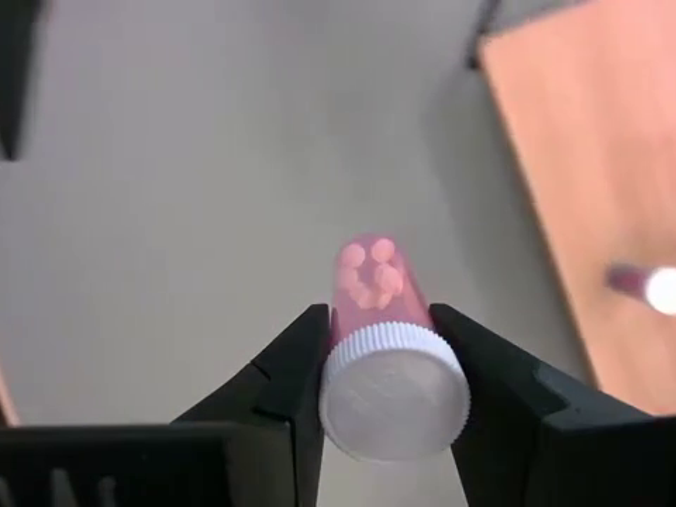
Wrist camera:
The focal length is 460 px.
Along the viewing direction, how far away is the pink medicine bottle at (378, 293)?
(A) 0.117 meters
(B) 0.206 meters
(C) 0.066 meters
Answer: (A)
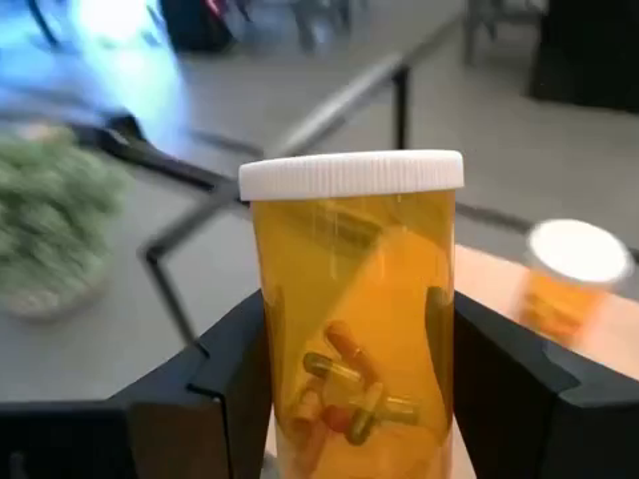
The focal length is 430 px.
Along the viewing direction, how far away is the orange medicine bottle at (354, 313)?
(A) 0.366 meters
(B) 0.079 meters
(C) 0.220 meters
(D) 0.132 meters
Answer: (B)
